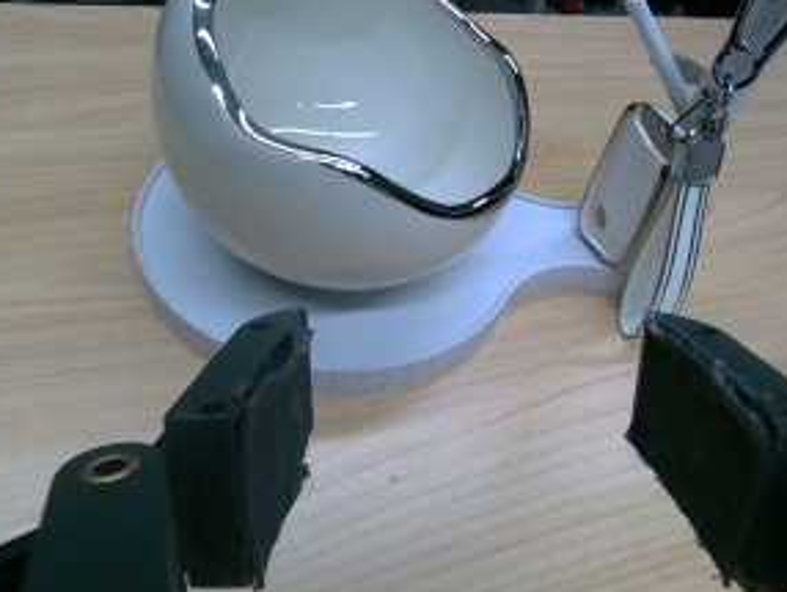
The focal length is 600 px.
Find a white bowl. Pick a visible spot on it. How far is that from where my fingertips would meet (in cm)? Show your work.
Where the fingertips would meet: pixel (469, 359), depth ~ 11.4 cm
White bowl: pixel (339, 94), depth ~ 25.7 cm
Ahead = object depth - fingertip depth = 25.7 - 11.4 = 14.3 cm
Right of the fingertips ~ -4.4 cm
Down from the fingertips ~ -10.5 cm
Straight-line distance = sqrt(ahead**2 + right**2 + down**2) = sqrt(14.3**2 + (-4.4)**2 + (-10.5)**2) = 18.3 cm
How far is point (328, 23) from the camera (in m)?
0.246
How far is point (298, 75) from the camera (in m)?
0.251
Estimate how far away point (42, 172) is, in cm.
27.3
